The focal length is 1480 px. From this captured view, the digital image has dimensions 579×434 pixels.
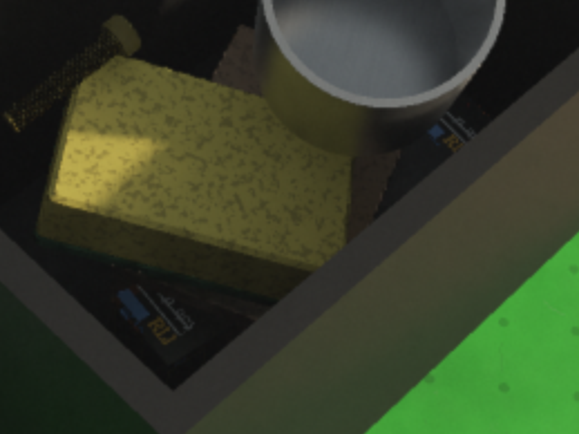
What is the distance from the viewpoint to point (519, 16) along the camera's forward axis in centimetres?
65.6

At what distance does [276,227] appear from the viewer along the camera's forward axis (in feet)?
1.83

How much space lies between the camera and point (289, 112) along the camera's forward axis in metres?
0.56

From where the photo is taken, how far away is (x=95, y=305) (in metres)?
0.64

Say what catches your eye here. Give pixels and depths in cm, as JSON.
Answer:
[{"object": "mug", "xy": [376, 5], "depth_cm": 59.0}, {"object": "sponge", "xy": [191, 184], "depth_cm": 55.6}, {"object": "bolt", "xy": [74, 72], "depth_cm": 55.7}]

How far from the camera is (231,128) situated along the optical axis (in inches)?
22.65

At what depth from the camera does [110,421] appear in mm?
451

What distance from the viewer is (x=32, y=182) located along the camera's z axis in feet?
2.20
